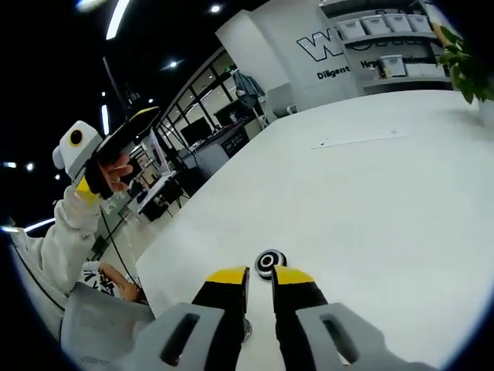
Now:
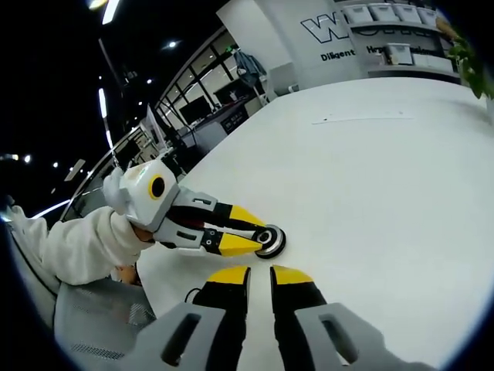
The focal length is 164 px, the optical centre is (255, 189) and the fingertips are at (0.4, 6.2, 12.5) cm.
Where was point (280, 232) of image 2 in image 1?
[281, 255]
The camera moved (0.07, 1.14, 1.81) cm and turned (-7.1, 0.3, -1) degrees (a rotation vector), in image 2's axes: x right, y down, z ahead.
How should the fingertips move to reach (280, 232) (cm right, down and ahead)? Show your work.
In image 1: (281, 255)
Lens distortion: small
Corrected for the turn = (281, 255) rotated by (7.1, -0.3, 1) degrees = (278, 233)
Parallax in x = 278 - 280 = -2 px, too small to triangulate
Estimated depth: about 18.8 cm
Right of the camera: about 3.0 cm
Down from the camera: about 5.0 cm
From the fingertips = (right, down, depth) - fingertips = (3.0, 5.0, 18.8) - (0.4, 6.2, 12.5) = (2.6, -1.2, 6.3) cm
Between the fingers? no
